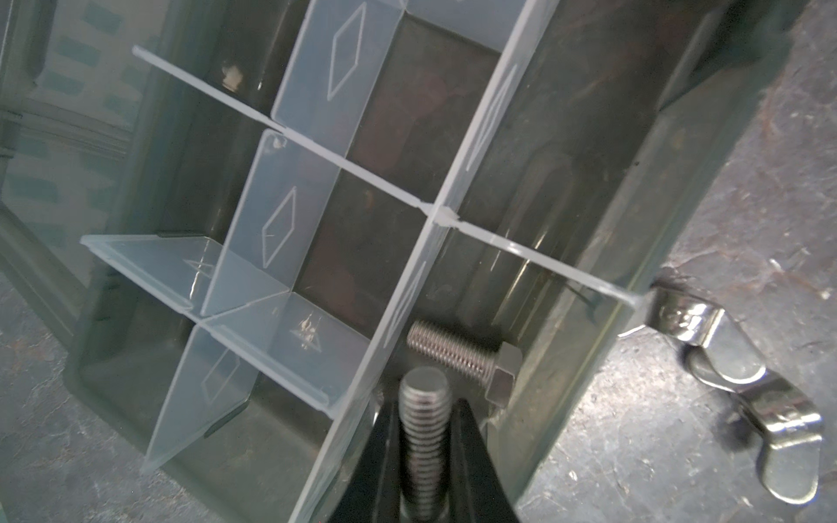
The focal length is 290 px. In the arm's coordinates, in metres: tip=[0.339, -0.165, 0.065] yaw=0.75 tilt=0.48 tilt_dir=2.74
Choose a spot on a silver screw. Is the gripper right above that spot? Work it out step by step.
Silver screw: at (423, 435)
Spot straight below the gripper: (422, 421)
Error right in the picture ~ 0.003 m
Error up in the picture ~ 0.004 m
Picture right, in the arm's axes = (cos(yaw), sin(yaw)) = (cos(0.75), sin(0.75)) = (0.732, 0.682)
Picture up, in the arm's axes = (-sin(yaw), cos(yaw)) = (-0.682, 0.732)
Move = error right * picture right + error up * picture up = 0.003 * (0.732, 0.682) + 0.004 * (-0.682, 0.732) = (-0.001, 0.005) m
New position = tip + move = (0.339, -0.165) + (-0.001, 0.005) = (0.338, -0.160) m
Length of the move = sqrt((-0.001)**2 + 0.005**2) = 0.005 m
Lined up (within 0.02 m)? 0.005 < 0.02, so yes
